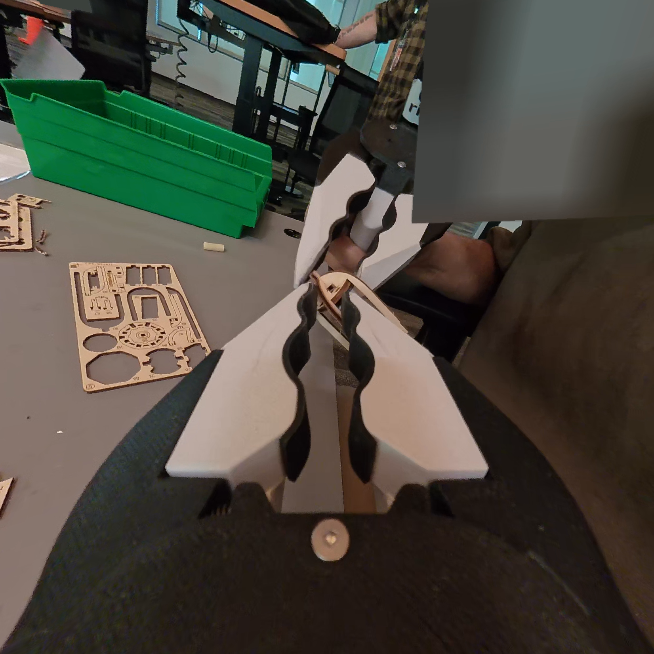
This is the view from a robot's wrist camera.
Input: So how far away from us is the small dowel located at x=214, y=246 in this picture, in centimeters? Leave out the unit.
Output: 42
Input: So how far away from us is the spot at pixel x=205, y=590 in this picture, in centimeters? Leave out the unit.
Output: 5
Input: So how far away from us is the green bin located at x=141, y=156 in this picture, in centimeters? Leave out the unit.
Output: 40
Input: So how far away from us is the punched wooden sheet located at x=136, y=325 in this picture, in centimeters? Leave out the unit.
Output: 28
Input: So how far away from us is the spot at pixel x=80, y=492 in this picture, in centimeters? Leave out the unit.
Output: 18
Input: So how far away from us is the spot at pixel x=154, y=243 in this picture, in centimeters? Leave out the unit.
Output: 40
